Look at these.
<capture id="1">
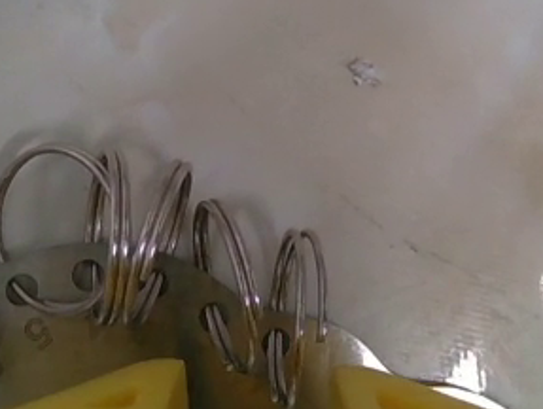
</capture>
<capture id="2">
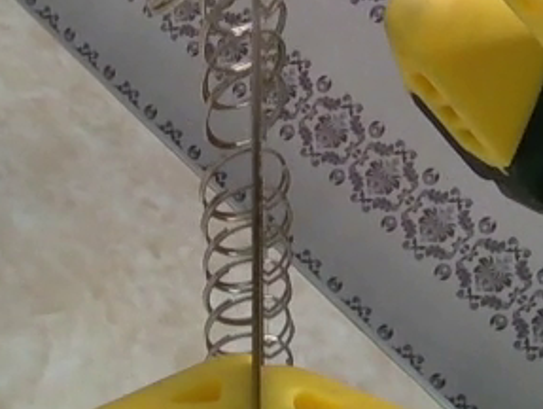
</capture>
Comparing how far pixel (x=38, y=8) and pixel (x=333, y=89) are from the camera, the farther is pixel (x=38, y=8).
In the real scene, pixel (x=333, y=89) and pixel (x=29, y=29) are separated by 26.6 cm, point to point.
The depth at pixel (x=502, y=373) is 64.0 cm.
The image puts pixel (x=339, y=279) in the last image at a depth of 67.9 cm.
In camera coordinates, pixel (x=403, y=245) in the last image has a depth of 64.8 cm.
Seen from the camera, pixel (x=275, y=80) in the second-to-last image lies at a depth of 11.1 cm.
